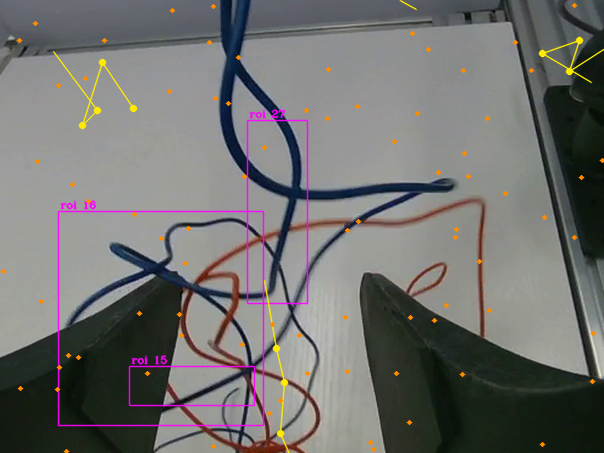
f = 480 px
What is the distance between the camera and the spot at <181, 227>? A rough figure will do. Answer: 0.47 metres
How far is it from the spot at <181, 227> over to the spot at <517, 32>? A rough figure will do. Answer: 0.45 metres
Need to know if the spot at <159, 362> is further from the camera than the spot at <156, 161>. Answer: No
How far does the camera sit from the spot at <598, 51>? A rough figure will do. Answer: 0.34 metres
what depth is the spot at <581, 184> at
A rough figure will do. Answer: 0.42 metres
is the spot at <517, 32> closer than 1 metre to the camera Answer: Yes
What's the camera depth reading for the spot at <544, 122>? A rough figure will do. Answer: 0.48 metres
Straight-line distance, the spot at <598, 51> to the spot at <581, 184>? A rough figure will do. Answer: 0.12 metres
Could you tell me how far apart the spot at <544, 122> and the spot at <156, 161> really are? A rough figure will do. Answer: 0.41 metres
